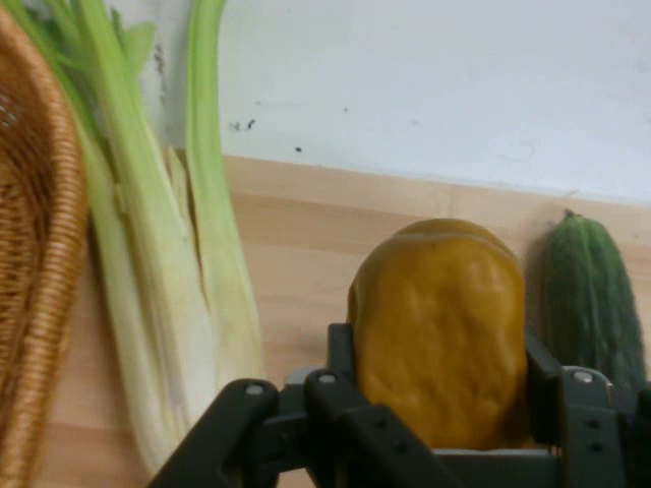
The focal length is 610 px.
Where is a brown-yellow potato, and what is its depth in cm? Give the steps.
Position in the image: (439, 329)
Endpoints: (353, 341), (524, 330)
Size in pixels = √((524 - 353)² + (341 - 330)²) = 171 px
True size ≈ 4.1 cm
Distance = focal length · true size / size in pixels = 610 · 4.1 / 171 = 14.6 cm
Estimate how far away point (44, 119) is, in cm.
23.9
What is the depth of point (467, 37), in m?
0.341
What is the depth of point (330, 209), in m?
0.306
